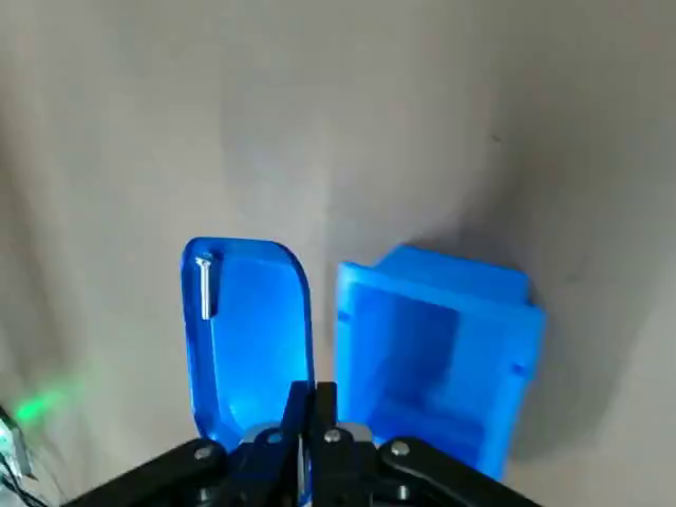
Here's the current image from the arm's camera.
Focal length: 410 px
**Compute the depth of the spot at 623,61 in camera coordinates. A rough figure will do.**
21 centimetres

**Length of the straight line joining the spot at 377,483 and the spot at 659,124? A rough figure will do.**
23 centimetres

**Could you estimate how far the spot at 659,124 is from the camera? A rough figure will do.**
21 centimetres

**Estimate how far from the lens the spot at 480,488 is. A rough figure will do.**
9 centimetres

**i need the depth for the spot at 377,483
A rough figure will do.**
10 centimetres

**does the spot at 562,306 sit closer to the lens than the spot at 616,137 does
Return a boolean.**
false

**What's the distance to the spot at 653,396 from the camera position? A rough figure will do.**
26 centimetres

